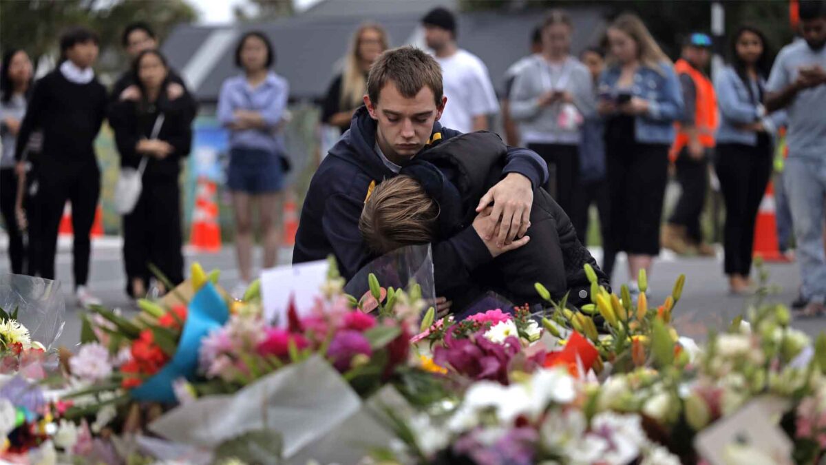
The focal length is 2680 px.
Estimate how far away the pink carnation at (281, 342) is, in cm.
395.5
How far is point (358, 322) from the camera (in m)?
4.145
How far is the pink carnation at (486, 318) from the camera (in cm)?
591.8
